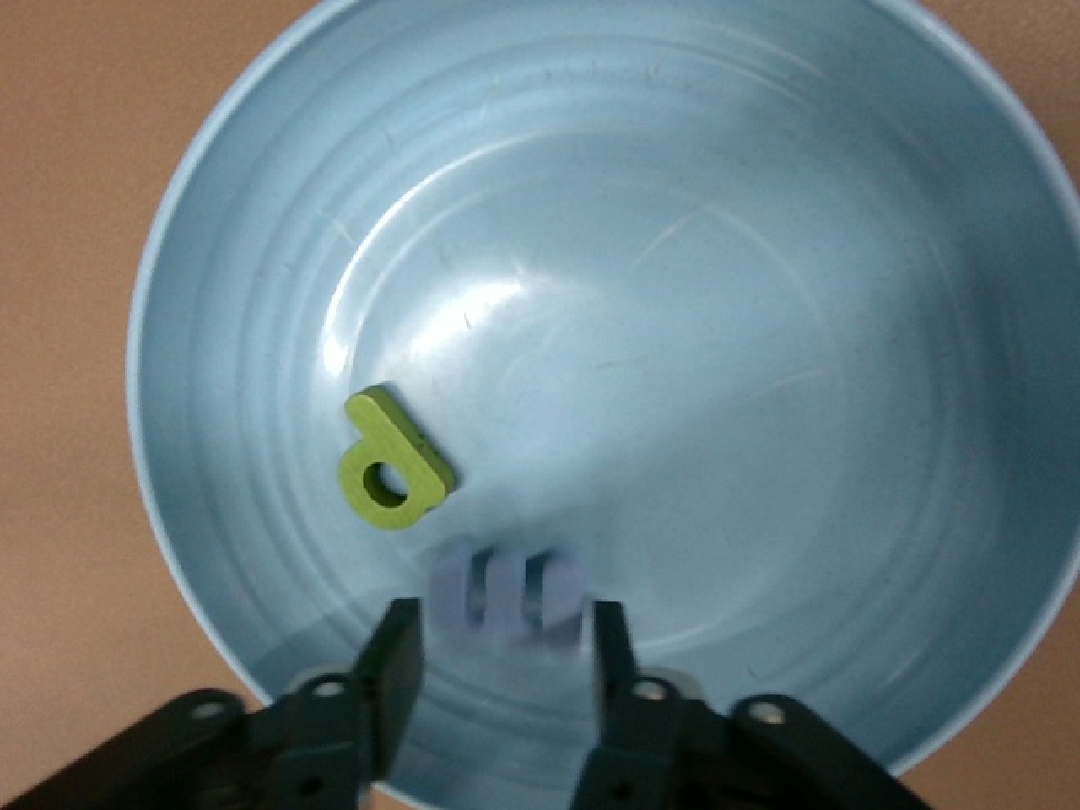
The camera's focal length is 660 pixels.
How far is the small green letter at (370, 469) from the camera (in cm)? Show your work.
Physical size ≈ 2.4 cm
Edge pixels: (344, 492), (419, 430)
Size in the image = sqrt((419 - 344)^2 + (492 - 430)^2) = 97 px
Depth = focal length * physical size / size in the image = 660 * 2.4 / 97 = 16.3 cm
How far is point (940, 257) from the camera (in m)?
0.13
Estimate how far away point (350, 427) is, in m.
0.16
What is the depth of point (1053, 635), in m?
0.16
